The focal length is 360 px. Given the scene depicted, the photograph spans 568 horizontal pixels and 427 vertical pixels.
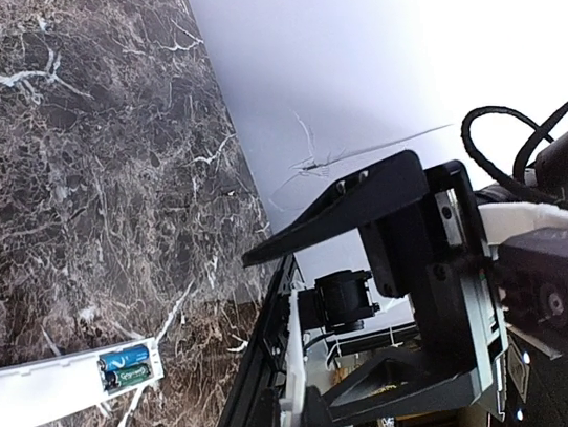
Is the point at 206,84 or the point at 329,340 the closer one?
the point at 206,84

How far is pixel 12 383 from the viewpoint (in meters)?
0.115

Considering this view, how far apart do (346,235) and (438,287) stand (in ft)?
1.813

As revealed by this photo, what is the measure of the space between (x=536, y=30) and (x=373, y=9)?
0.339m

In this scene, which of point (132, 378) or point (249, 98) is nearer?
point (132, 378)

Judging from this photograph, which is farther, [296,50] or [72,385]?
[296,50]

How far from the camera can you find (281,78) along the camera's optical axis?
0.633 metres

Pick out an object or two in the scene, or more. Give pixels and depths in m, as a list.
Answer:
- batteries [126, 364]: 0.193 m

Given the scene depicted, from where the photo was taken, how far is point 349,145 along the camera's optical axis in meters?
0.661

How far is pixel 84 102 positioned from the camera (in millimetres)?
247

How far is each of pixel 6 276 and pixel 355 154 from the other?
0.602m

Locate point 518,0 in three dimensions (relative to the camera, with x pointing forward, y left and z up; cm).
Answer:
(51.8, -46.3, 41.8)

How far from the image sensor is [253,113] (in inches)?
25.65

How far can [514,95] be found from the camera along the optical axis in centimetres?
57.9

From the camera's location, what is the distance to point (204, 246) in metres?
0.390

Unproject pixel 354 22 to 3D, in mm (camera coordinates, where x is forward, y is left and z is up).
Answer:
(590, -130, 350)

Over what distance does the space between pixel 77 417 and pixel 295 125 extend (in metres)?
0.589

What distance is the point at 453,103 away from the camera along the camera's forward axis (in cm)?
60.5
